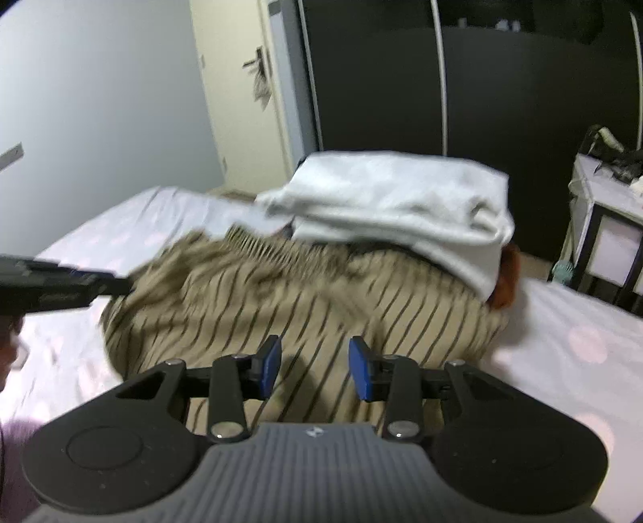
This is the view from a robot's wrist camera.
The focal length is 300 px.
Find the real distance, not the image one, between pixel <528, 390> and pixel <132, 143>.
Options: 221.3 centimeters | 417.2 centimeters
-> 221.3 centimeters
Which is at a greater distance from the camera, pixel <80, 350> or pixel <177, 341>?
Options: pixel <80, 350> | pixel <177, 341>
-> pixel <80, 350>
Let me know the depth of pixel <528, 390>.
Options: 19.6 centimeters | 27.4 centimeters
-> 27.4 centimeters
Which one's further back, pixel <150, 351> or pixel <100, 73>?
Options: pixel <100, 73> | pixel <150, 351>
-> pixel <100, 73>
